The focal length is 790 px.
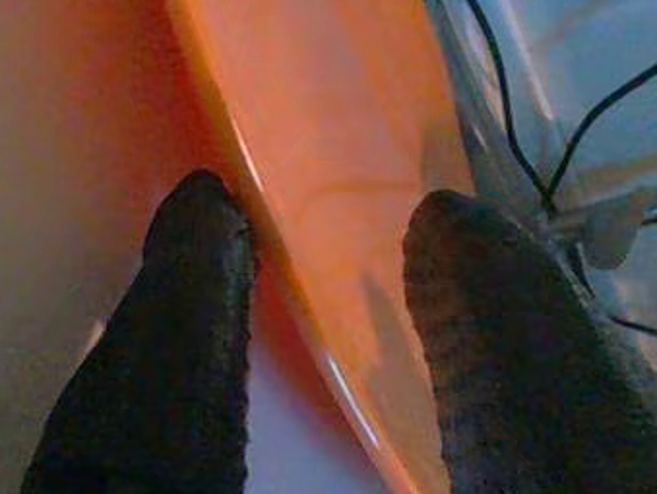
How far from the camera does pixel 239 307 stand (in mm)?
79

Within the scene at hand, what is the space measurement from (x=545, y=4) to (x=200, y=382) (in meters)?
0.520

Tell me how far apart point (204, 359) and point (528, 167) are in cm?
53.4

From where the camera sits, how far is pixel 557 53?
55.3 centimetres

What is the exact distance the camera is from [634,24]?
0.531 m

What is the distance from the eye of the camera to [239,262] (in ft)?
0.276

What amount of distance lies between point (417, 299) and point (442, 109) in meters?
0.197

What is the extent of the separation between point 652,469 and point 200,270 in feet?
0.139

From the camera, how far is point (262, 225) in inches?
3.79

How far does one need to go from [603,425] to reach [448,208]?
0.111 ft

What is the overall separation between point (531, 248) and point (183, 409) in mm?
41

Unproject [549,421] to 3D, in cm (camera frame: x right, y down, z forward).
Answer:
(1.8, 1.4, 6.6)

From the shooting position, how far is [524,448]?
0.217 feet

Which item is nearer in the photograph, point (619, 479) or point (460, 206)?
point (619, 479)

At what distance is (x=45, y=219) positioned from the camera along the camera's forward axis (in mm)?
92

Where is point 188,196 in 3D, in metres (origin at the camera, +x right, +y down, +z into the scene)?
(-0.016, -0.006, 0.090)

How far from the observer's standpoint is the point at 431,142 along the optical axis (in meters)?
0.260

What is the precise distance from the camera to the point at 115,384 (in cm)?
6.5

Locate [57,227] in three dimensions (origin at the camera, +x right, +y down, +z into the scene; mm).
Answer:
(-33, -2, 93)
